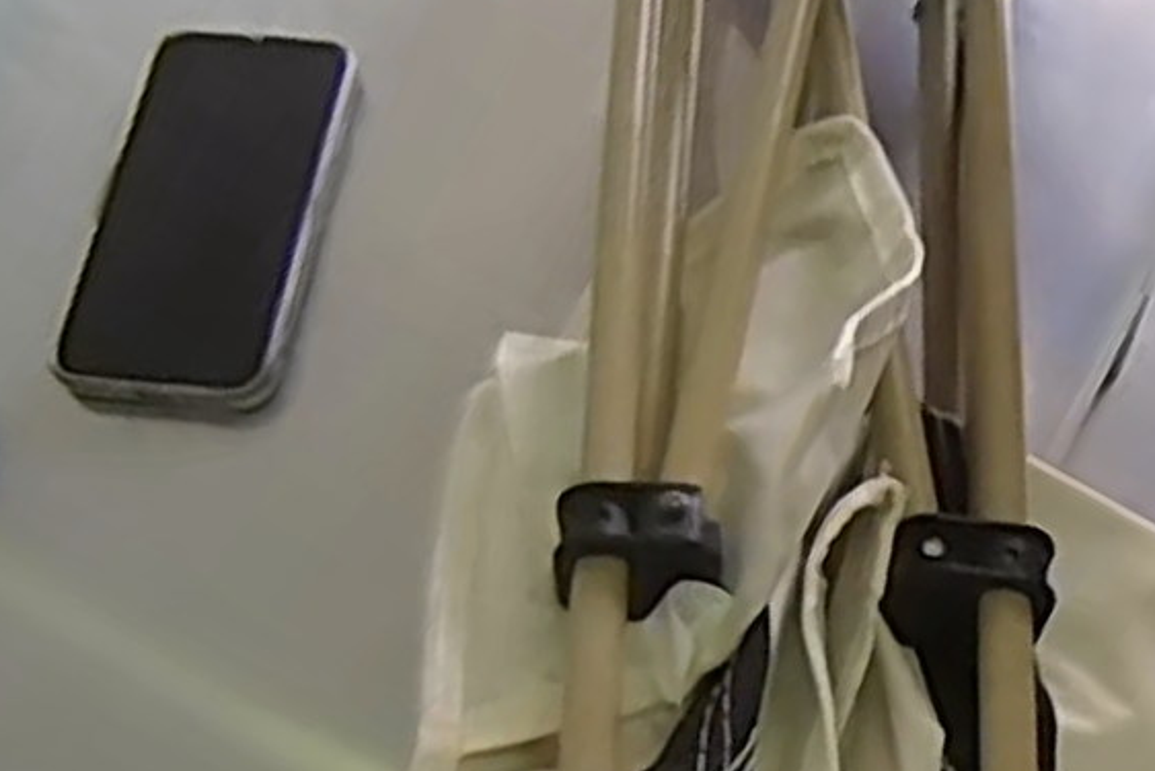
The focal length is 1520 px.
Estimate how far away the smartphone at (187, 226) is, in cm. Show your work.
Edge pixels: (270, 34), (165, 415)
Real size across the line of sight ≈ 13.7 cm
Size in the image = √((270 − 165)² + (415 − 34)²) = 395 px
Depth = focal length × real size ÷ size in the image = 1520 × 13.7 ÷ 395 = 52.7 cm
